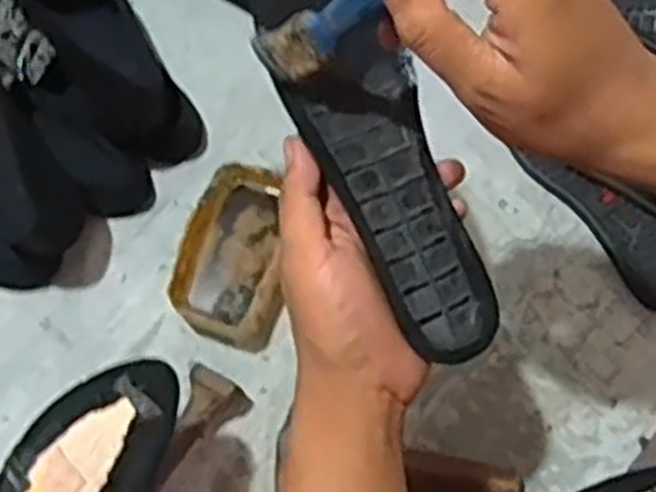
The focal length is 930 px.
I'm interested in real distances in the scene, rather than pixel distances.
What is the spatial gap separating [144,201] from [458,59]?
0.496 meters

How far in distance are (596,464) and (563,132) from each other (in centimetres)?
44.2

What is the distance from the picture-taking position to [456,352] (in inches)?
18.60

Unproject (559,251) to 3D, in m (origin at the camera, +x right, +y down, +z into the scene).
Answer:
(0.194, 0.004, 0.774)

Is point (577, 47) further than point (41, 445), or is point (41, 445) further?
point (41, 445)

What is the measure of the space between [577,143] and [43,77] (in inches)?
21.52

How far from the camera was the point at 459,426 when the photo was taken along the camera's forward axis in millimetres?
741

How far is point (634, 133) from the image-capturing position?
14.16 inches

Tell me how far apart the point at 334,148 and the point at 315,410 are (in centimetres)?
12.7

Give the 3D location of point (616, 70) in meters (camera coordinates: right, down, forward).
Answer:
(0.113, -0.069, 0.353)

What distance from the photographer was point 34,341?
2.533ft

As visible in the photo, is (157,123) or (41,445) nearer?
(41,445)

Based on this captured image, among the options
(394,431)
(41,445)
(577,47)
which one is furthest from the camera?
(41,445)

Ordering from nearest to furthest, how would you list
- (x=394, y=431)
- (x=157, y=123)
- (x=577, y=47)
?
(x=577, y=47)
(x=394, y=431)
(x=157, y=123)

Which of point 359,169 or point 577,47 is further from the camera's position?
point 359,169

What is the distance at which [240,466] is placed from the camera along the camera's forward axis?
2.437ft

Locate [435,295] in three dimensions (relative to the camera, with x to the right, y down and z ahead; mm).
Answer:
(55, 24, 474)

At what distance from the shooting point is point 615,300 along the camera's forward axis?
0.759 metres

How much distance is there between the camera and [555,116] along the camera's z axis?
0.354 meters

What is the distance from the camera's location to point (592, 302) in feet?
2.496

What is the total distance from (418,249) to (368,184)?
0.136 feet

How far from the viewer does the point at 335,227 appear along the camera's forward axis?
46.8 centimetres

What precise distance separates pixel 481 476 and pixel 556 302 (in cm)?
16.0
